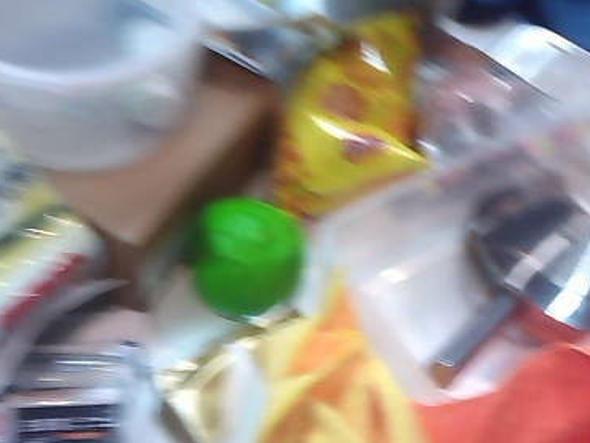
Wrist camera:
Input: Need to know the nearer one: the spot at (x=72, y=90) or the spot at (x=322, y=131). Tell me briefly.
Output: Looks like the spot at (x=72, y=90).
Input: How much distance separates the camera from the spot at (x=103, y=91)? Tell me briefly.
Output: Estimated at 39.2 cm.
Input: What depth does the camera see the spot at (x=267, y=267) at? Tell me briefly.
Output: Roughly 45.5 cm.
